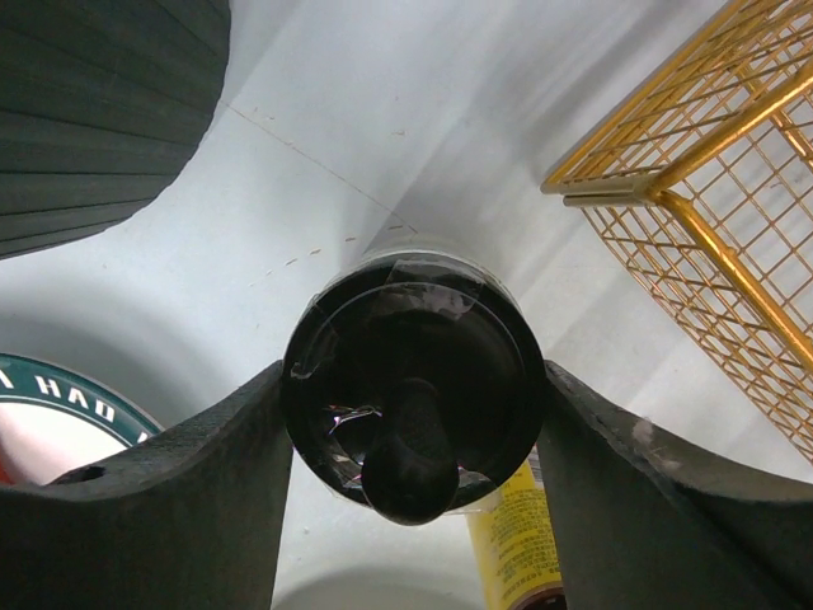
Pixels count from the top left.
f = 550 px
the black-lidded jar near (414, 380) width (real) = 5.9 cm
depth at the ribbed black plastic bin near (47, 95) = 11.6 cm
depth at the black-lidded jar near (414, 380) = 11.9 cm
